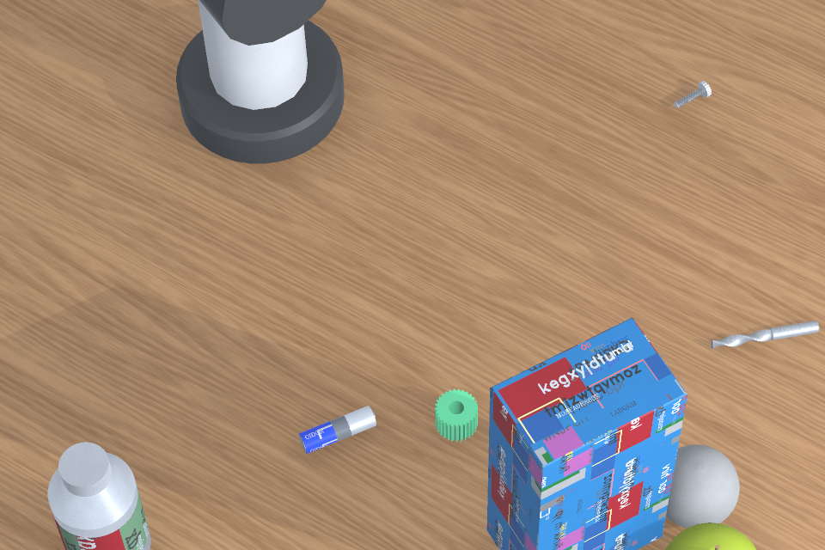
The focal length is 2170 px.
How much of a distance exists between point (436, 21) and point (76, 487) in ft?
1.65

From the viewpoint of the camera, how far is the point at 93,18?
1.62m

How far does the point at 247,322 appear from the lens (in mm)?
1473

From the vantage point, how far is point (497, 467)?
129.3 cm

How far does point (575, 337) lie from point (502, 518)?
0.17 m

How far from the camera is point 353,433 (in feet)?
4.65

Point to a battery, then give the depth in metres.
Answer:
(337,429), 1.412 metres

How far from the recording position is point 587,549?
4.366ft

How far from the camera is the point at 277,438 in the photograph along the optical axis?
1.42 metres

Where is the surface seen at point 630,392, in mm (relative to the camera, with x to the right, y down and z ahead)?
(123, 66, 1225)

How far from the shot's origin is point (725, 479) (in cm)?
134.8

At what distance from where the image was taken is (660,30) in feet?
5.26

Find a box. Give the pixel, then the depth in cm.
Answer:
[584, 447], 120.9 cm

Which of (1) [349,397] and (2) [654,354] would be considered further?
(1) [349,397]

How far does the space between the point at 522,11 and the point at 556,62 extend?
54mm

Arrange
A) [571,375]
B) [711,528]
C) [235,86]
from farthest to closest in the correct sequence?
1. [235,86]
2. [711,528]
3. [571,375]

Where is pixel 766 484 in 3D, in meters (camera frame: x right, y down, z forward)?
(0.229, 0.135, 1.399)

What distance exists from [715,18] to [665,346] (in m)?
0.29

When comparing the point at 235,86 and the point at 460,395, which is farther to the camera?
the point at 235,86
